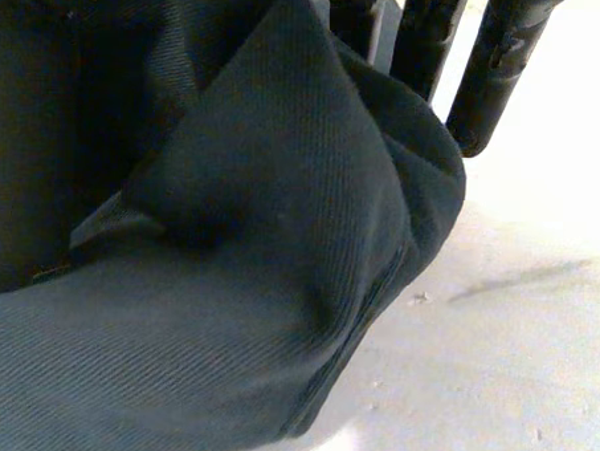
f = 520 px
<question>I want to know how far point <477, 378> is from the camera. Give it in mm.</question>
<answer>111 millimetres</answer>
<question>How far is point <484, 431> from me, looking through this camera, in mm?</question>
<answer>99 millimetres</answer>
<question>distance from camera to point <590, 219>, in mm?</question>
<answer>163 millimetres</answer>
